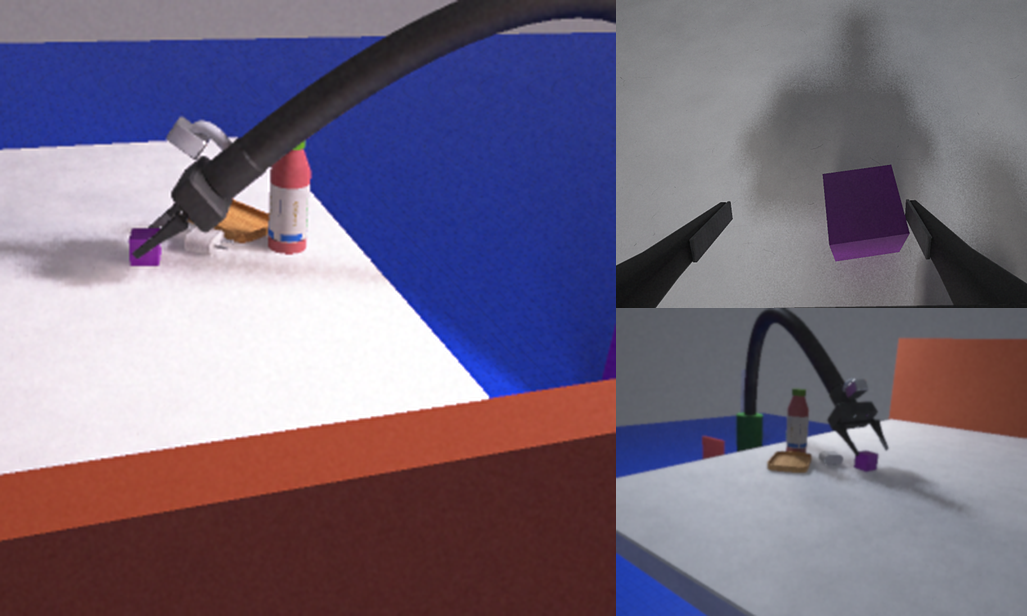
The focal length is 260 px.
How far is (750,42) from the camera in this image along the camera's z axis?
0.799ft

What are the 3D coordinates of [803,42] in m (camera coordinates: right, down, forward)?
(-0.015, -0.102, 0.235)

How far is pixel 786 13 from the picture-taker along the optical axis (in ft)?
0.87

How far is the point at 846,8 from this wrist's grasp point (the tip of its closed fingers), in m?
0.23

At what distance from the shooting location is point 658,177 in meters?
0.17

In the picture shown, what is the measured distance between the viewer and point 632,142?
0.623 ft

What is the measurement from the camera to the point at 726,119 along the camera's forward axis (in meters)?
0.19

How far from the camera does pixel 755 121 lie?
18.7 cm

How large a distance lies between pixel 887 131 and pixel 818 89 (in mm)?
64

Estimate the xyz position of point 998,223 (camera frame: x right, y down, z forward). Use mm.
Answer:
(93, 37, 127)

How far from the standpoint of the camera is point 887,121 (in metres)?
0.17

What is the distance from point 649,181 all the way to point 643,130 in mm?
47

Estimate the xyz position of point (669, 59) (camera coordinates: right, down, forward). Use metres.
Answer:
(-0.134, -0.084, 0.241)

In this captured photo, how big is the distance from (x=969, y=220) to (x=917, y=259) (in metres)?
0.04

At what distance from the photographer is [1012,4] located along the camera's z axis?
0.766 feet

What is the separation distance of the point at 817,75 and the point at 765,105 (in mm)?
48

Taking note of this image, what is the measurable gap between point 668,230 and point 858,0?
0.868 feet

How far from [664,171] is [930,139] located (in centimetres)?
17.2

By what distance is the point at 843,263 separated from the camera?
0.13 metres
